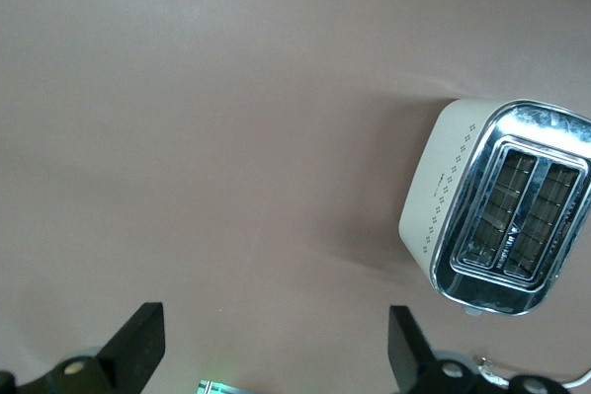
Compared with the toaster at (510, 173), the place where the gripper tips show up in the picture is lower.
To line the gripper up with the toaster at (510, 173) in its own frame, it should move 25.8cm to the right and 2.7cm up.
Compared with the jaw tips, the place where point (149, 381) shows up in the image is lower.
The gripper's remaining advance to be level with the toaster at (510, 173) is 29.1cm.
